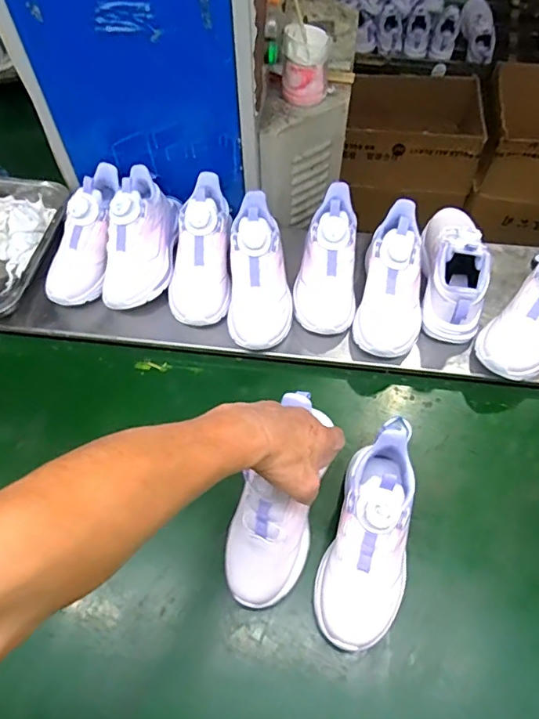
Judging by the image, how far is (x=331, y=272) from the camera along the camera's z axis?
0.671 meters

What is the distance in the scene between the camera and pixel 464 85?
1.440 m

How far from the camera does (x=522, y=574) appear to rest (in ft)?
1.832

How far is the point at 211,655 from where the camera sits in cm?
52.8

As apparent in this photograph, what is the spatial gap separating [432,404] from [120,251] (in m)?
0.472

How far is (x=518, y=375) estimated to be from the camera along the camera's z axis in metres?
0.635

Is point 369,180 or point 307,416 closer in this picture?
point 307,416

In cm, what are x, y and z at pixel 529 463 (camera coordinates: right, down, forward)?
(32.6, 13.0, 62.8)

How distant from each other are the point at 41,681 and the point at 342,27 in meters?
0.985

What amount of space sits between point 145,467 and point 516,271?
66.4 centimetres

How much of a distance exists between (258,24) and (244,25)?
0.017m

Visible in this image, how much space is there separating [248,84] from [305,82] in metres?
0.110

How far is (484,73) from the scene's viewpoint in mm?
1547

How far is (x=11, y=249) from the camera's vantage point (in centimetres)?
76.5

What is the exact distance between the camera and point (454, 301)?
0.632 meters

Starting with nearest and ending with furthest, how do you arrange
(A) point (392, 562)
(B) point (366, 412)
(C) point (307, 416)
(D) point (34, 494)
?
(D) point (34, 494) < (C) point (307, 416) < (A) point (392, 562) < (B) point (366, 412)

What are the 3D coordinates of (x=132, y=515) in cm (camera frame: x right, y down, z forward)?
(-7.8, 8.9, 28.4)

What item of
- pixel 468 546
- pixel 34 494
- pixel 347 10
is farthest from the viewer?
pixel 347 10

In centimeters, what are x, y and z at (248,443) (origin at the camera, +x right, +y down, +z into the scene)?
(-1.6, 6.4, 38.2)

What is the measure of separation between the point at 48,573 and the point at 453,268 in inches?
23.11

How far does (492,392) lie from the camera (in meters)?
0.684

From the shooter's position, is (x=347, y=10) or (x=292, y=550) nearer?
(x=292, y=550)

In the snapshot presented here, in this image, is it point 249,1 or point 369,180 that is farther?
point 369,180
